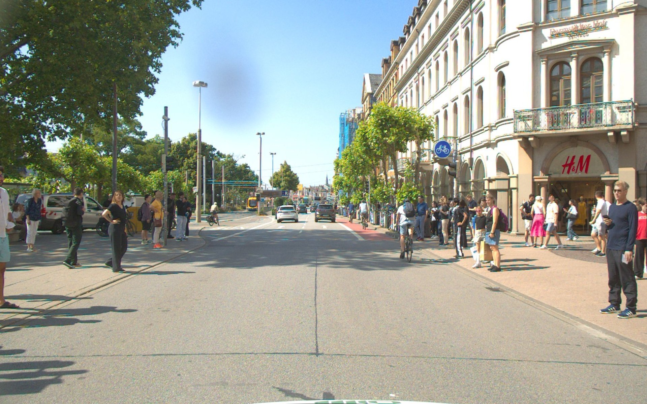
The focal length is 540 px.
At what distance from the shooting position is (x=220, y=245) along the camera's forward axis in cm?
1925

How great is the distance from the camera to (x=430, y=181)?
43503 millimetres

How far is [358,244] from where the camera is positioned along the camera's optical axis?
20373mm

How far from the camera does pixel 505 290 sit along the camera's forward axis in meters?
10.5

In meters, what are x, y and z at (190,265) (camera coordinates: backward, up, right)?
(-13.26, -1.55, -3.38)

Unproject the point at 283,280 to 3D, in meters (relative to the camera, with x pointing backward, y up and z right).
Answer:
(-10.70, -1.53, -0.89)

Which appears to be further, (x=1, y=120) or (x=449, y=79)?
(x=449, y=79)

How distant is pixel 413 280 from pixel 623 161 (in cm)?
1569

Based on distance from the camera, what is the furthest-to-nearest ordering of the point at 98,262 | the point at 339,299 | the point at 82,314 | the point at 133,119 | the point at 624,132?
the point at 133,119, the point at 624,132, the point at 98,262, the point at 339,299, the point at 82,314

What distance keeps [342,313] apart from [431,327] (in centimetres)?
129

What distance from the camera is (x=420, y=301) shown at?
8.86 m

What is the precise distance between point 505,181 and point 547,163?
3325 mm

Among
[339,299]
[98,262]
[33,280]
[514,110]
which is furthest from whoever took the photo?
[514,110]

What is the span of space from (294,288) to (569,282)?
5.52m

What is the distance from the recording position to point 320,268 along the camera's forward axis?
12857mm

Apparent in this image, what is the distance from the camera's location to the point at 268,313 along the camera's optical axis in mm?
7584

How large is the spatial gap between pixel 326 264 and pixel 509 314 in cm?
624

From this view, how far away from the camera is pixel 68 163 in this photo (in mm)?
35741

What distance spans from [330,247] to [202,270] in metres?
7.39

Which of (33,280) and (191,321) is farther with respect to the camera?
(33,280)

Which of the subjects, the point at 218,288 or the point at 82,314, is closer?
the point at 82,314

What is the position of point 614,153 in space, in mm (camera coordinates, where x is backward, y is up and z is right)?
(-23070, 1827, 12116)

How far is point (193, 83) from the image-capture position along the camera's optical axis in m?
50.0
